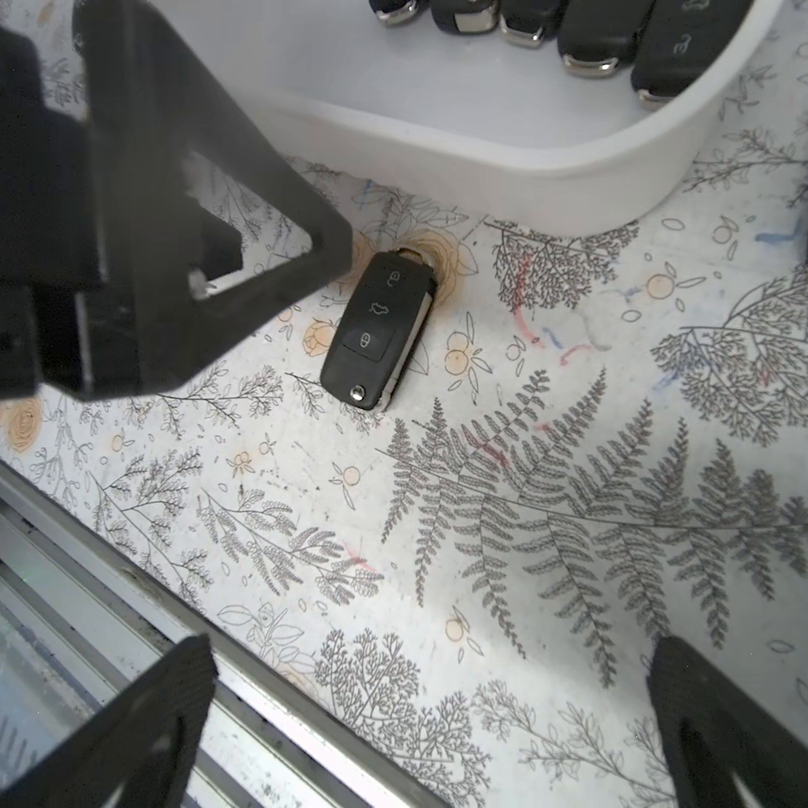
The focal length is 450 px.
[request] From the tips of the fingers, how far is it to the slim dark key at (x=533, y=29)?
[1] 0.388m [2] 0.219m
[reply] 2
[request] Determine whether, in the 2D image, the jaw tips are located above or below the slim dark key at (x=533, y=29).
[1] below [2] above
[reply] 1
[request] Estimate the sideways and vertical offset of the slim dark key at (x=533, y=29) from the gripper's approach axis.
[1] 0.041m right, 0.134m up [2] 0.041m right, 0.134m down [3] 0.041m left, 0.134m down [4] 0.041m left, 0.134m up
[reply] 1
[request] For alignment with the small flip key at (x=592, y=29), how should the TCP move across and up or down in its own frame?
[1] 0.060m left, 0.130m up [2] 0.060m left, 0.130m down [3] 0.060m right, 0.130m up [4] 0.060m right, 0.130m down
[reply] 3
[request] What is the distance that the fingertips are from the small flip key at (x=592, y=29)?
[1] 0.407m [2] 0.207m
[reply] 2
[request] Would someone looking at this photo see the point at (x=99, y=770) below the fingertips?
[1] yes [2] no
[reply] 1
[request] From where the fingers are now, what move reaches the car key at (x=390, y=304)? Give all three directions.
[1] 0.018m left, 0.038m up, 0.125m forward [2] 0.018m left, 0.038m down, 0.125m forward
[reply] 1
